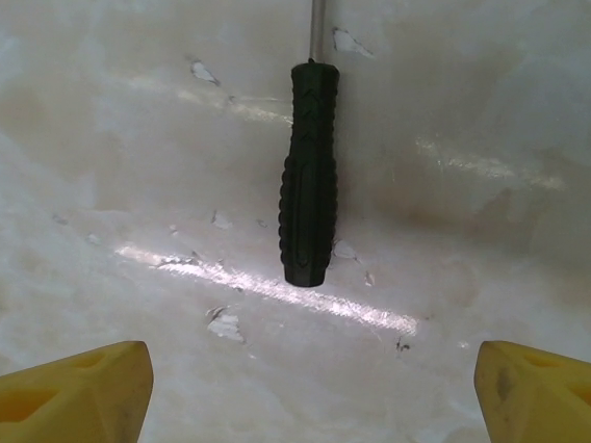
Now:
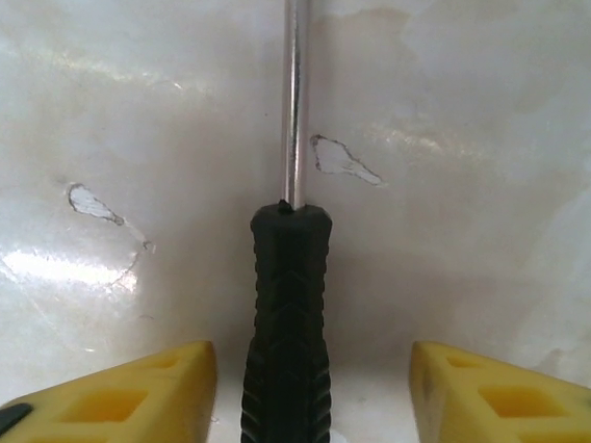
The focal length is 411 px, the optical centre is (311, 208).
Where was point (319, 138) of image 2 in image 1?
[336, 30]
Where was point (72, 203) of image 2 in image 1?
[193, 71]
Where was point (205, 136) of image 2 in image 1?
[269, 29]
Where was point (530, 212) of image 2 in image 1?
[477, 79]
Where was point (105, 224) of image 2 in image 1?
[210, 84]
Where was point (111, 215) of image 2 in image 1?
[213, 79]
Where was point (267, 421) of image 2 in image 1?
[293, 195]
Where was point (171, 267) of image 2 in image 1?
[244, 113]
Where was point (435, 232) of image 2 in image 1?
[411, 92]
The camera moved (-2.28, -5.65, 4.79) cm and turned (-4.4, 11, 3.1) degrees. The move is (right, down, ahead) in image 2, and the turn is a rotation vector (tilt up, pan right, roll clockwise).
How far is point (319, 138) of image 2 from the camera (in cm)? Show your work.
Match in image 1: (336, 30)
Lens distortion: small
Without the rotation = (336, 30) rotated by (4.4, -11, -3.1) degrees = (245, -10)
Disparity in y = -10 - 138 = -148 px
Pixels from centre = -10 - 208 = -218 px
Depth = (focal length * move down - pixels from centre * move ahead) / disparity = (411 * (-5.65) - (-218) * 4.79) / (-148) = (-2322.15 - (-1044.22)) / (-148) = -1277.93 / (-148) = 8.6 cm
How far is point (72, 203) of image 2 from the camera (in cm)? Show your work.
Match in image 1: (193, 71)
Lens distortion: small
Without the rotation = (193, 71) rotated by (4.4, -11, -3.1) degrees = (87, 32)
Disparity in y = 32 - 203 = -171 px
Pixels from centre = 32 - 208 = -176 px
Depth = (focal length * move down - pixels from centre * move ahead) / disparity = (411 * (-5.65) - (-176) * 4.79) / (-171) = (-2322.15 - (-843.04)) / (-171) = -1479.11 / (-171) = 8.6 cm
